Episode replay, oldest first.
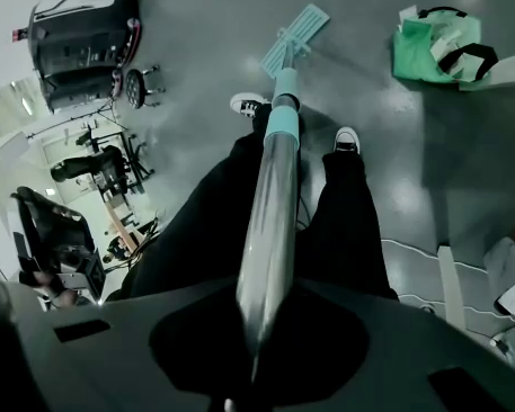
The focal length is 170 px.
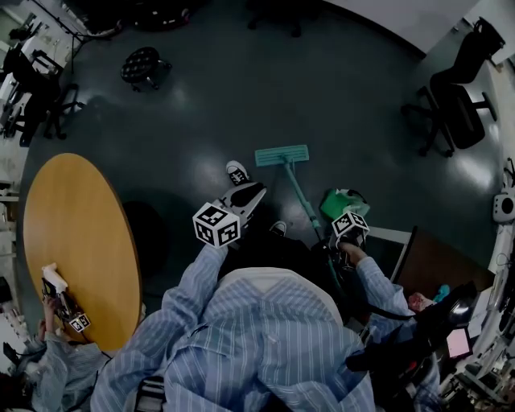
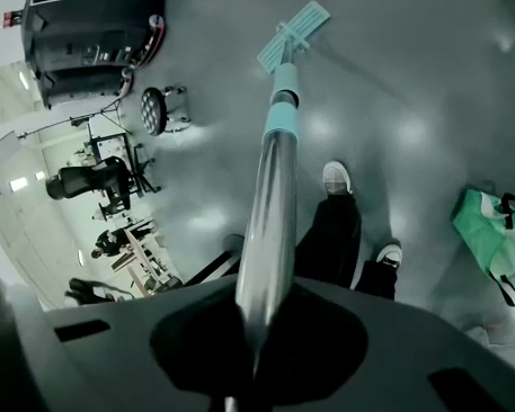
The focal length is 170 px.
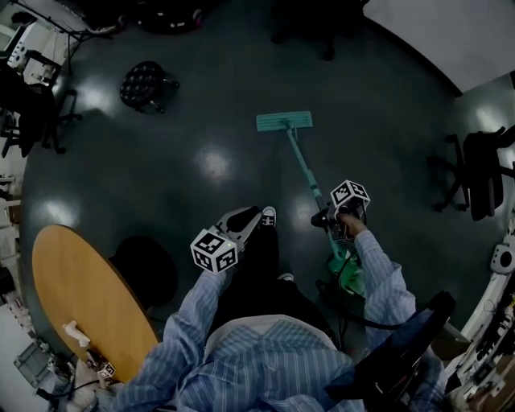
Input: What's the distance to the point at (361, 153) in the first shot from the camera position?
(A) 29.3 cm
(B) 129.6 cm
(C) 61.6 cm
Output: C
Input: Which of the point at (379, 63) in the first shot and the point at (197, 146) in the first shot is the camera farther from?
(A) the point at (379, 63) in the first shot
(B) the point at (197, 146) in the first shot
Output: B
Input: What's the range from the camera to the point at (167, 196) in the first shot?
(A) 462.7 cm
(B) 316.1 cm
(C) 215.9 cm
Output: C
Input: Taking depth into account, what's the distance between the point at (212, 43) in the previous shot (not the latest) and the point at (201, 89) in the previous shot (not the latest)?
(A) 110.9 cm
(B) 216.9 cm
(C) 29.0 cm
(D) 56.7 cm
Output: C
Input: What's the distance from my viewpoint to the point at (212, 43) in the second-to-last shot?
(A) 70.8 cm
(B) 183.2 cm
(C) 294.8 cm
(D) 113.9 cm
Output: A
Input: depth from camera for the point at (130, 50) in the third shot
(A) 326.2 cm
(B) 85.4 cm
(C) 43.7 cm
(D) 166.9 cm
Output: B
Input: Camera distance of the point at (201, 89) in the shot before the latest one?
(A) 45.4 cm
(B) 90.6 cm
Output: B
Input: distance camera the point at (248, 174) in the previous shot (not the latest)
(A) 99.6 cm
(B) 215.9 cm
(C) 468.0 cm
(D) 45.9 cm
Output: A
